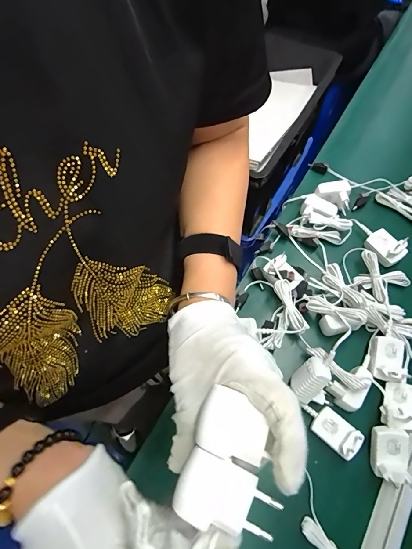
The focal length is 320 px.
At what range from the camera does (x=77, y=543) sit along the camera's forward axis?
0.567 ft

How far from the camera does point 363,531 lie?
0.40m

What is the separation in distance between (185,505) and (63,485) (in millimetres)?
73

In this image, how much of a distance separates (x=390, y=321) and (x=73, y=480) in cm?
45.5

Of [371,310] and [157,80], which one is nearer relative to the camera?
[157,80]

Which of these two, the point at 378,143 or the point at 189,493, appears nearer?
the point at 189,493

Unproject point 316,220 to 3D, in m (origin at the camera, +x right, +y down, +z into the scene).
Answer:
(0.188, -0.093, 0.546)

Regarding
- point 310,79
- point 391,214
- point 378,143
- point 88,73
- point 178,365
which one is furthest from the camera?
point 378,143

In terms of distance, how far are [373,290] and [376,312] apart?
5.4 cm

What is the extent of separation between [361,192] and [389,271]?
164 mm

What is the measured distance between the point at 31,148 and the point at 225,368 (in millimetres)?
170

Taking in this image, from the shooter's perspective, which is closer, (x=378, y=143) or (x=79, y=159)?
(x=79, y=159)

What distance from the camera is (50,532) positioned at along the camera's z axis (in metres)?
0.17

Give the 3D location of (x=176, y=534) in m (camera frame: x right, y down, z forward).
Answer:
(-0.020, 0.173, 0.213)

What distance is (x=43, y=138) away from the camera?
0.485 feet

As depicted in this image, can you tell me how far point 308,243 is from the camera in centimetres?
56.1

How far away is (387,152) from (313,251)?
536 mm

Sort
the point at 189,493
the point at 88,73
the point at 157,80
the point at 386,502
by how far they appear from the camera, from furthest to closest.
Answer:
the point at 386,502 → the point at 189,493 → the point at 157,80 → the point at 88,73

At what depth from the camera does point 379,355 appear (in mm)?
459

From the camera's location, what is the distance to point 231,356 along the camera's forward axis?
0.713 feet

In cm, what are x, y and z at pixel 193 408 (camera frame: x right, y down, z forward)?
(-0.9, 9.3, 22.3)

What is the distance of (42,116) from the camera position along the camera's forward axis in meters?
0.14

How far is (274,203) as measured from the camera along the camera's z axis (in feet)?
2.74
